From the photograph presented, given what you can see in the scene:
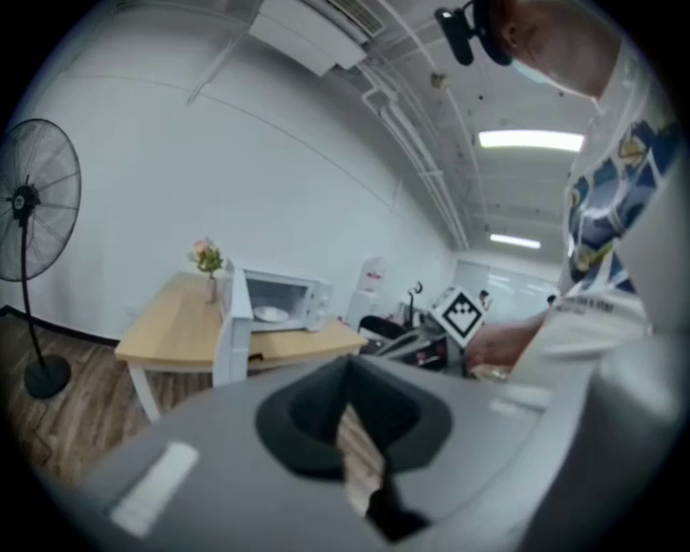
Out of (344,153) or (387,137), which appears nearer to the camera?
(344,153)

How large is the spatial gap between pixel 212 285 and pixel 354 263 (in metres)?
1.56

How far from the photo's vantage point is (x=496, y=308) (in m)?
3.54

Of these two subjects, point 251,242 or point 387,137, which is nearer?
point 251,242

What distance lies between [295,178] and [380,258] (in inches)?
52.03

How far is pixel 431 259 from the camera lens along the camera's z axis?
145.42 inches

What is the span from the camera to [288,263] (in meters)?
1.46

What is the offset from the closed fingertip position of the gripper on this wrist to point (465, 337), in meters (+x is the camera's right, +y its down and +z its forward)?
(0.164, 0.036, 0.086)

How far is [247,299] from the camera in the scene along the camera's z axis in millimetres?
263

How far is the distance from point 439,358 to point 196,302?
3.082ft

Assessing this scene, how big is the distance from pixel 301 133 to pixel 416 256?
2.80m

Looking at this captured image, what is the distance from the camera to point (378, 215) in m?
2.15

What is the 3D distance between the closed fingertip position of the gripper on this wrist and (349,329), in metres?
0.85

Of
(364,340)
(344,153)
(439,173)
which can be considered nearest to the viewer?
(364,340)

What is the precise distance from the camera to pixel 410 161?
96.69 inches

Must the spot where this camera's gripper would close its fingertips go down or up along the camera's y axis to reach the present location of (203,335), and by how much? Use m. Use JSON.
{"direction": "down", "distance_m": 0.149}

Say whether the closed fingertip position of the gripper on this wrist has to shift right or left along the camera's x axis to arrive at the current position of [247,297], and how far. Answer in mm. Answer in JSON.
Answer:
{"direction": "left", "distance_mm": 188}

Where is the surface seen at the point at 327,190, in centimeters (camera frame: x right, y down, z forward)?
(-19.3, -89.0, 156.4)

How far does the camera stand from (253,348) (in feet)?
1.57

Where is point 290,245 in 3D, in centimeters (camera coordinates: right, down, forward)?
(-50.8, -28.4, 143.9)

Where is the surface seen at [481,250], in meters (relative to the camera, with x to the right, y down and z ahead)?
(4.214, -0.792, 4.175)

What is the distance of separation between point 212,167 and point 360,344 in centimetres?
157.0

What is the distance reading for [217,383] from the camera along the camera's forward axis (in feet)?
0.61

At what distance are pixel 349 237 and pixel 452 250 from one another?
4635 mm

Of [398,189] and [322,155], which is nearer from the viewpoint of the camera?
[322,155]

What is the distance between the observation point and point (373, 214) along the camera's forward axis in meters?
2.07

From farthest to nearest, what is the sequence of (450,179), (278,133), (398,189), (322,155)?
1. (450,179)
2. (398,189)
3. (322,155)
4. (278,133)
